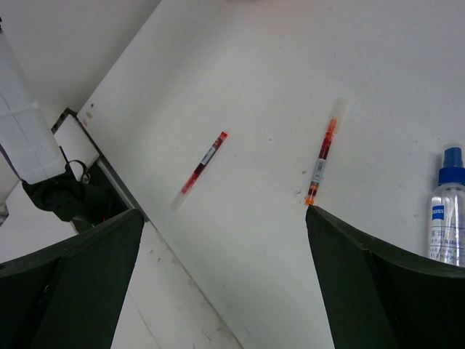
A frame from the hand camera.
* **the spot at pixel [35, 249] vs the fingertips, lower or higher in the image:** Lower
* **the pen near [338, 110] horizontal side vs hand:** Right
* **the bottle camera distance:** 260 millimeters
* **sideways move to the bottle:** 202 millimeters to the right
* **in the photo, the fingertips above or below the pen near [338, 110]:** Below
